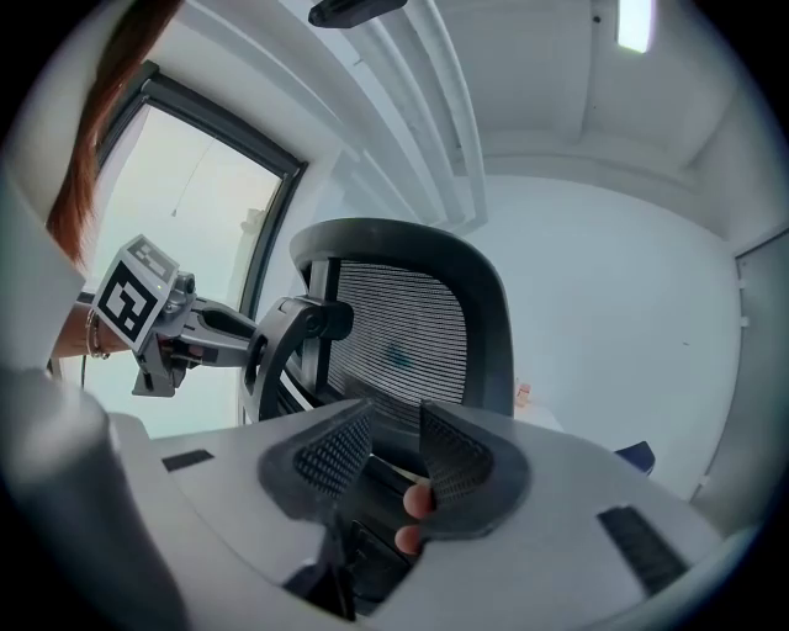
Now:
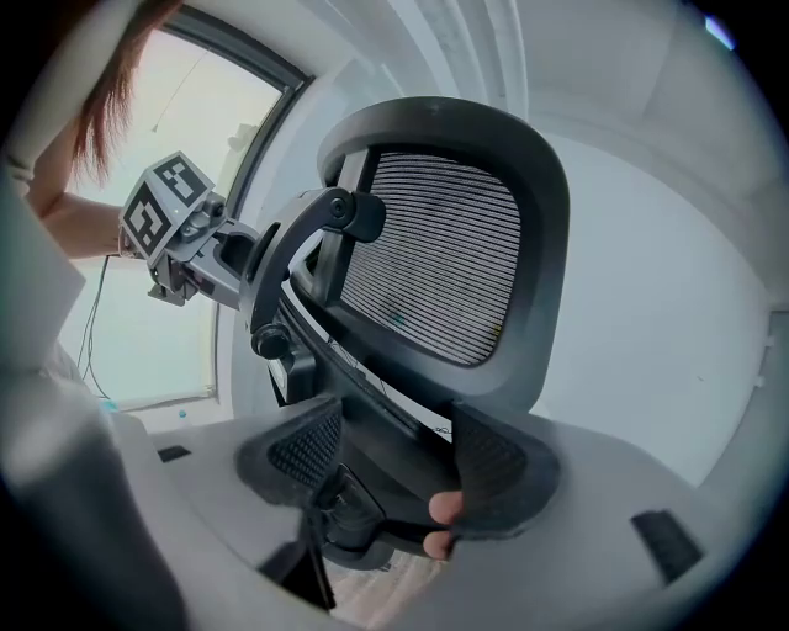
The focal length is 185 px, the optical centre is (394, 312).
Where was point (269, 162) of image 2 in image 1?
[279, 245]
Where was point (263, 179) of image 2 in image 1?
[276, 261]
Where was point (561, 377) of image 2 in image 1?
[555, 383]
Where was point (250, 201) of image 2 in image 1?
[266, 280]
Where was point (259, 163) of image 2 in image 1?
[268, 244]
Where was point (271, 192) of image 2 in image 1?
[290, 275]
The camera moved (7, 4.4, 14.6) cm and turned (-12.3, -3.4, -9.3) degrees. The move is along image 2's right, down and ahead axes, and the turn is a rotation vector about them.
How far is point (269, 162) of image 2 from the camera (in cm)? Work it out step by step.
In image 1: (279, 245)
Lens distortion: too large to triangulate
Depth by eye ≈ 48.7 cm
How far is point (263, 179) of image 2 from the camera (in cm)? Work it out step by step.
In image 1: (276, 261)
Lens distortion: too large to triangulate
Depth by eye ≈ 49.0 cm
